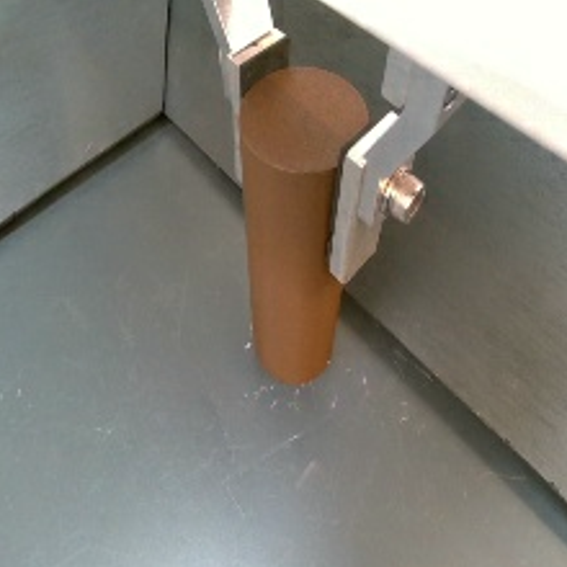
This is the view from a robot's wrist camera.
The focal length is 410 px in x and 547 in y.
<question>need distance the point at 369,439 to the grey floor at 135,447
Reply in plain English.</question>
<answer>Around 11 cm, point to point.</answer>
<question>need distance the point at 127,192 to the peg at 292,240
Reply in plain English.</question>
<answer>Around 17 cm, point to point.</answer>
<question>need distance the point at 230,382 to the point at 323,300
Reply in plain English.</question>
<answer>Around 7 cm, point to point.</answer>
